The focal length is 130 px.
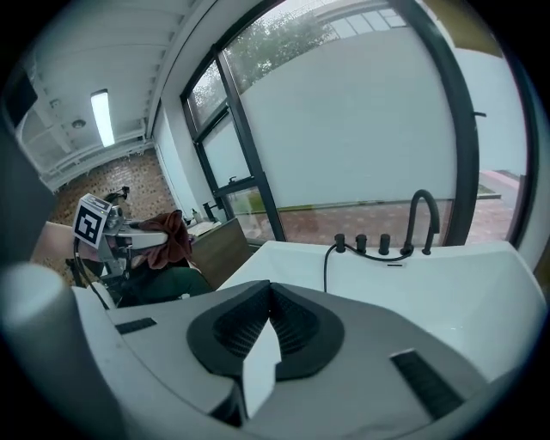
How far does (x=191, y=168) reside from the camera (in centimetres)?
160.3

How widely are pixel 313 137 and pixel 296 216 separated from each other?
70.9 centimetres

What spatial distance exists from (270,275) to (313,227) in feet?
2.059

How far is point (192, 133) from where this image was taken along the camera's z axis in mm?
1485

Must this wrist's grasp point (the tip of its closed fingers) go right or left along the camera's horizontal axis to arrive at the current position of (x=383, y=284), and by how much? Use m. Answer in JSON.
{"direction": "right", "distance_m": 0.486}

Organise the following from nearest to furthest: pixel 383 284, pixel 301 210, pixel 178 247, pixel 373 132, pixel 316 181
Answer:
1. pixel 178 247
2. pixel 383 284
3. pixel 373 132
4. pixel 316 181
5. pixel 301 210

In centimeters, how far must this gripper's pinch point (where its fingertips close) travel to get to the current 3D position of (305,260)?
62.5

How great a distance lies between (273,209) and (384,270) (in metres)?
1.049

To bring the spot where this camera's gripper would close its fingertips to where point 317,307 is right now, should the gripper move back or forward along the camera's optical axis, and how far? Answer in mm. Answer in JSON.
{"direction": "back", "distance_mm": 42}

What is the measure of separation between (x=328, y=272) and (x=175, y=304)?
2.239 feet

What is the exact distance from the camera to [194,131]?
1.445 m

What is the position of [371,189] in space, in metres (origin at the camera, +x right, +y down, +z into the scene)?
(0.709, -0.209, 0.759)

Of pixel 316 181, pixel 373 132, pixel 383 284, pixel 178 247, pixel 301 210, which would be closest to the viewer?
pixel 178 247

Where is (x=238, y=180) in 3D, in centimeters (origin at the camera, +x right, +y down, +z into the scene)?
(-36.8, -45.7, 144.5)

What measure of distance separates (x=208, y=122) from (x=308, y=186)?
135.7 cm

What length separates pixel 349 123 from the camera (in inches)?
25.30

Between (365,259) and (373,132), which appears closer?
(365,259)

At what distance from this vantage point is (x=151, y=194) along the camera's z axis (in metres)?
2.055

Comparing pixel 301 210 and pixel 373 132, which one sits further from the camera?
pixel 301 210

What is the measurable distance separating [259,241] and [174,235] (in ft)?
5.019

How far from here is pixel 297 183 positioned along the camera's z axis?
1.081 meters

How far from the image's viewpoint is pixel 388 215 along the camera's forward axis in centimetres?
75.4

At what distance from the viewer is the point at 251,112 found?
0.968 m

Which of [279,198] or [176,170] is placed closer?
[279,198]

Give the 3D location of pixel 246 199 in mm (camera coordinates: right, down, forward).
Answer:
(-294, -240, 1558)

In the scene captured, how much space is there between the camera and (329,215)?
41.10 inches

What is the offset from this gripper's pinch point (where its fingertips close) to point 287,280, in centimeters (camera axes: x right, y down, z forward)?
(11.9, 34.7, 68.9)
